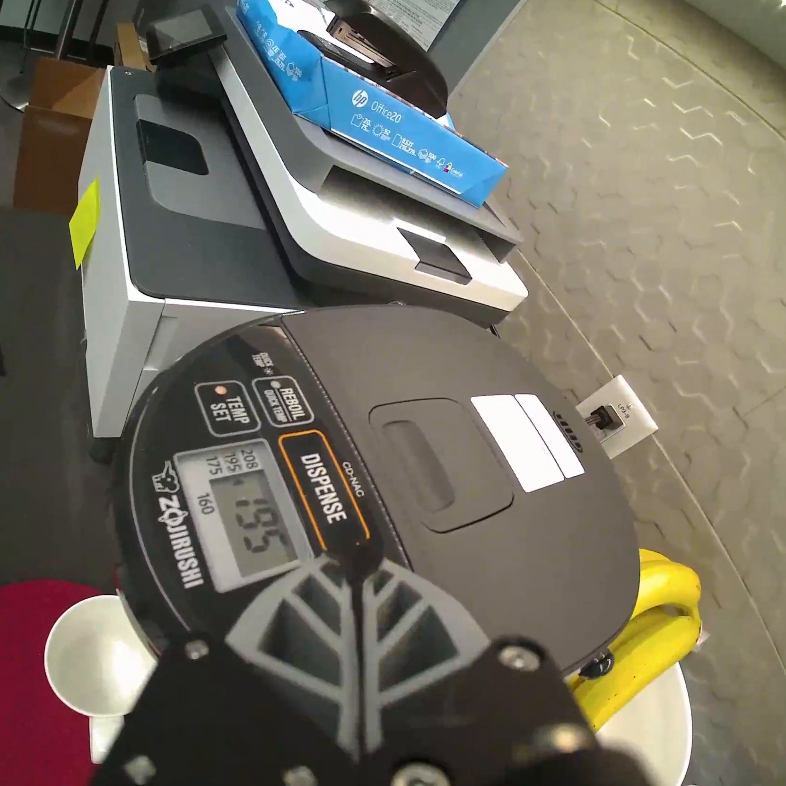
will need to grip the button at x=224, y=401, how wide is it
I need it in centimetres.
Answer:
~1.7 centimetres
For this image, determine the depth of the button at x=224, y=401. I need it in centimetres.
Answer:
~15.7 centimetres
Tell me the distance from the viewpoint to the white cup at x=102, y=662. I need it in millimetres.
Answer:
~291 millimetres
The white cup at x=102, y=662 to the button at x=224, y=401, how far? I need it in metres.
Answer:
~0.251 metres
